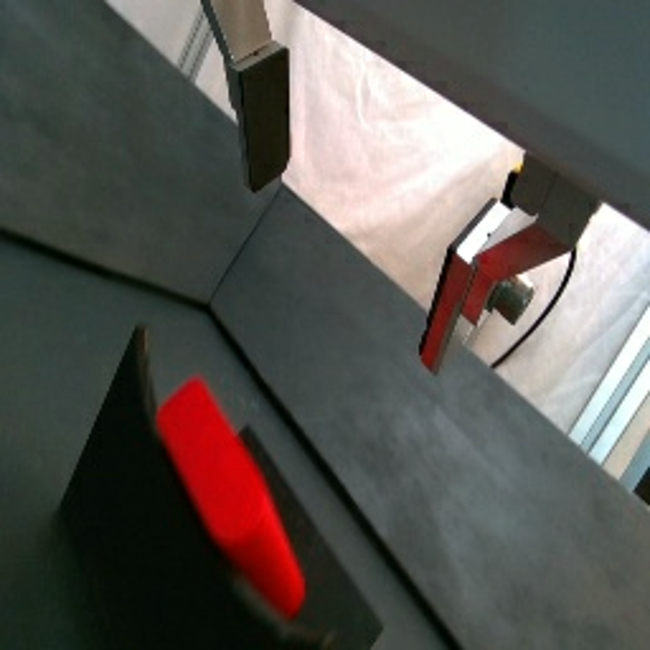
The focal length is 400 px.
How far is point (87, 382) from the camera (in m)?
0.25
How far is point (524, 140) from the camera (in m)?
0.07
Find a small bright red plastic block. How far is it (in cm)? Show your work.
Position in the image: (227, 488)
Endpoints: (201, 519), (264, 486)
Size in the image = √((264 − 201)² + (519 − 486)²) = 71 px
Real size ≈ 2.2 cm
Distance = focal length × real size / size in the image = 400 × 2.2 / 71 = 12.4 cm
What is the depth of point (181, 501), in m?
0.14
